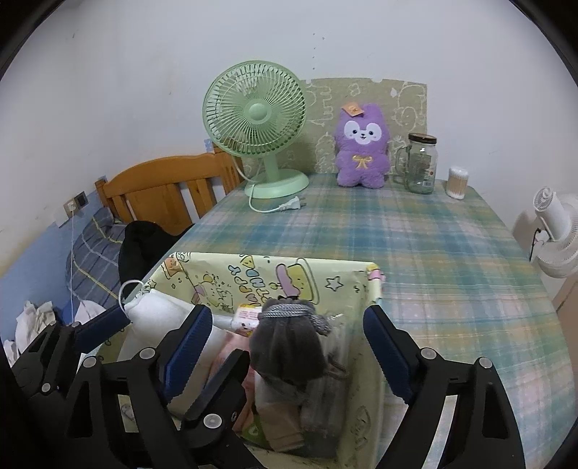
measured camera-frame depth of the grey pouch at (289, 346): 12.5 cm
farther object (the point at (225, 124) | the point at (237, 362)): The point at (225, 124)
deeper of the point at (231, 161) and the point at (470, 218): The point at (231, 161)
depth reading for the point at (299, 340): 12.6 cm
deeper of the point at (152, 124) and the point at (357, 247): The point at (152, 124)
